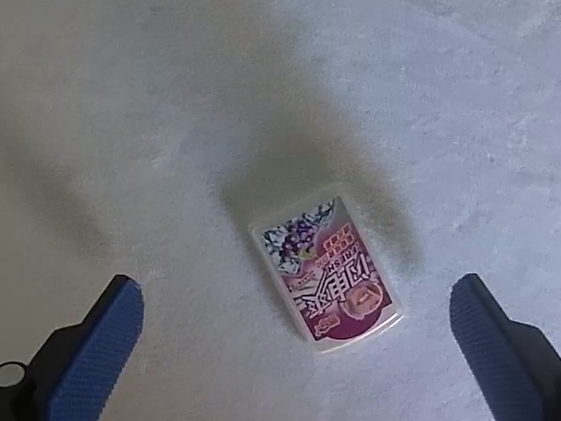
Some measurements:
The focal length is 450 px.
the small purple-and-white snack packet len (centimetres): 4.0
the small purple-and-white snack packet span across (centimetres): 2.7
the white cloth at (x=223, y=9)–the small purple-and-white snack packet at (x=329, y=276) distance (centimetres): 8.5
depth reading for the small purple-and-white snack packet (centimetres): 11.9
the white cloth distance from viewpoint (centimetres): 13.0
